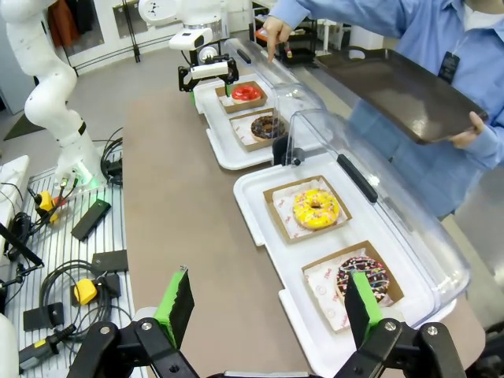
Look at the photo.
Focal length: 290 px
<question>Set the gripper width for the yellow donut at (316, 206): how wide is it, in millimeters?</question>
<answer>90mm</answer>
